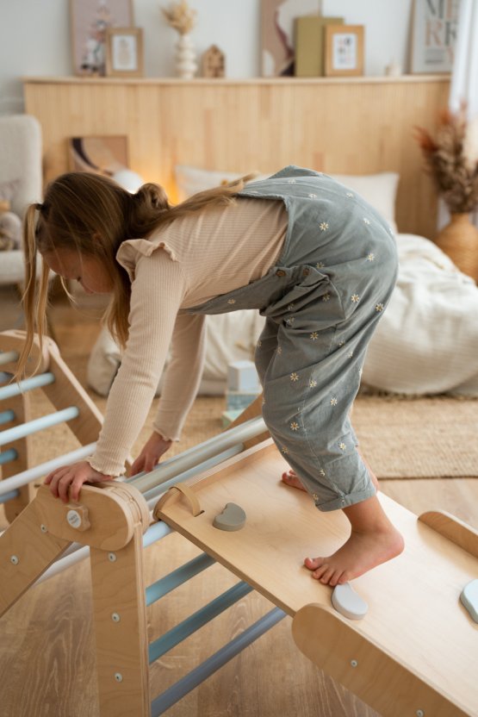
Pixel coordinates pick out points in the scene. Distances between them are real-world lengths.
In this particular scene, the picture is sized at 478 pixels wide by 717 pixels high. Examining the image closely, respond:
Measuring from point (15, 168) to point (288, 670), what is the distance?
112 inches

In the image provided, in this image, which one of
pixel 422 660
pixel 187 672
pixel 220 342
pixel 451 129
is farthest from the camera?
pixel 451 129

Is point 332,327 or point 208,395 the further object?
point 208,395

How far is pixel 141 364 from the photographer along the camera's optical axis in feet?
3.51

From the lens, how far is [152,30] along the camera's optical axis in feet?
12.4

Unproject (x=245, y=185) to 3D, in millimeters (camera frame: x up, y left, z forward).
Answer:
(292, -12, 1261)

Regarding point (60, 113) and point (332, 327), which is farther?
point (60, 113)

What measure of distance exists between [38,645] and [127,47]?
313 cm

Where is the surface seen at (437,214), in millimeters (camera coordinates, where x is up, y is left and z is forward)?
(785, -1083, 4062)

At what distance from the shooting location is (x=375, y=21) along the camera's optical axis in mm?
3826

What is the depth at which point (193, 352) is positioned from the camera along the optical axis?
4.61 feet

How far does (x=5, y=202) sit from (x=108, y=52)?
97 cm

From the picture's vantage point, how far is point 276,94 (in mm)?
3848

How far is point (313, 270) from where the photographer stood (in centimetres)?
116

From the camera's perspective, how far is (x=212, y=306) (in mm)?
1241

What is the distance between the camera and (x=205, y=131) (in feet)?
12.8

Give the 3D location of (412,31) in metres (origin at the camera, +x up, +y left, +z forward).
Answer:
(1.68, -0.89, 3.83)

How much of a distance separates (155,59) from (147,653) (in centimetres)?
337

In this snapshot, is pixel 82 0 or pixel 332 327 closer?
pixel 332 327

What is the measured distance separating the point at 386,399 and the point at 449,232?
1.41 metres

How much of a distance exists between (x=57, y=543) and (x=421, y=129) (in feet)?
10.6

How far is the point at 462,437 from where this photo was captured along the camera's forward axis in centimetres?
236

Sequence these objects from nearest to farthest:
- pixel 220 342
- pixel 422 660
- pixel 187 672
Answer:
pixel 422 660, pixel 187 672, pixel 220 342
